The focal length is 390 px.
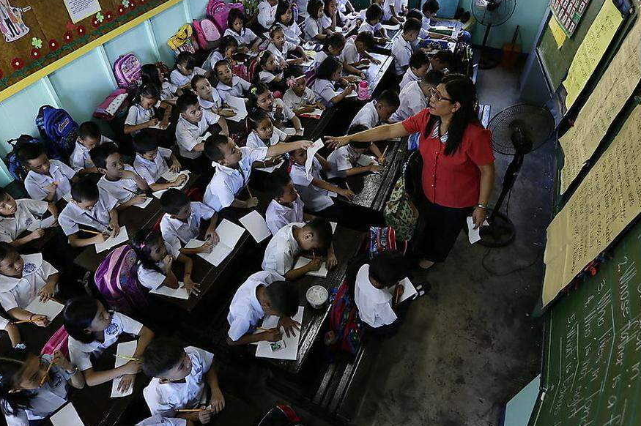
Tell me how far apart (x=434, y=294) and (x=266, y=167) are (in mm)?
1970

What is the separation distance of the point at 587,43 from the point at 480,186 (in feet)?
6.30

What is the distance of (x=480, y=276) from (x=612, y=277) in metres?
1.70

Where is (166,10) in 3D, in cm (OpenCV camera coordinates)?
(-217, -285, 532)

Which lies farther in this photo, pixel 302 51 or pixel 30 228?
pixel 302 51

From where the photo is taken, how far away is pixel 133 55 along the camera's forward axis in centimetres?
490

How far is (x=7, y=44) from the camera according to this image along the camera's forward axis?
3.48 metres

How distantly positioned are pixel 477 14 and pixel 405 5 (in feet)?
4.28

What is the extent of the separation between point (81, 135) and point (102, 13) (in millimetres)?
1725

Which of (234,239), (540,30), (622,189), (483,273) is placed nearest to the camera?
(622,189)

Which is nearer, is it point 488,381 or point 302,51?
point 488,381

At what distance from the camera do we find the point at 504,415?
9.57ft

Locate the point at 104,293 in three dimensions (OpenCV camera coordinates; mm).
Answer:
(-1535, 567, 2730)

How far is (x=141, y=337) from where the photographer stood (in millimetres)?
2440

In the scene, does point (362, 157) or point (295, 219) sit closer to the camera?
point (295, 219)

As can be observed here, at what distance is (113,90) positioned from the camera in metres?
4.79

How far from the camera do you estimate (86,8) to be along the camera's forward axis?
164 inches

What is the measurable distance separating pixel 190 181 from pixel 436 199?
7.22 feet

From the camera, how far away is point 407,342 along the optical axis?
11.1 ft

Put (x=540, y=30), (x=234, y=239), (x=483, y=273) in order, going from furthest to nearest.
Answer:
(x=540, y=30)
(x=483, y=273)
(x=234, y=239)

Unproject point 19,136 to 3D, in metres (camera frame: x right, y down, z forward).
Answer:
(-3.07, -0.78, 3.83)

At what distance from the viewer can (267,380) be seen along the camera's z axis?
10.1ft

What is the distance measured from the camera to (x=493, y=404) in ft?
9.96
